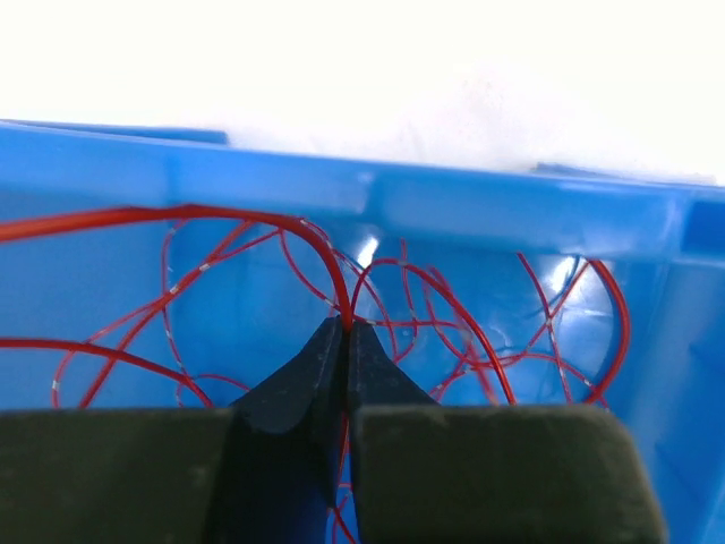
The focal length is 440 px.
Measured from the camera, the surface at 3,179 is 0.08 metres away.
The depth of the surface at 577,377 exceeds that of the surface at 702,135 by 0.03 metres.
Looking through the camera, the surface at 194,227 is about 0.19 metres away.
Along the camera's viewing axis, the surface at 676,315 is 0.16 metres out.
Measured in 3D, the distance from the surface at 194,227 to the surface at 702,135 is 0.20 metres.
